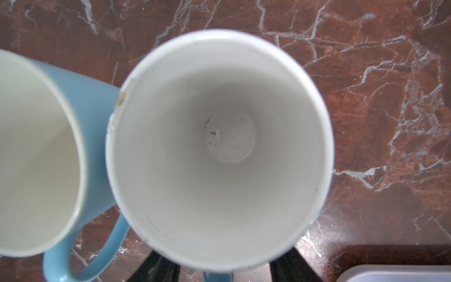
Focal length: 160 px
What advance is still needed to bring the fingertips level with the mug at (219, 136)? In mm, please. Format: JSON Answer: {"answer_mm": 73}
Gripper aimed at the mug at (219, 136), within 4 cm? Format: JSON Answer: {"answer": true}
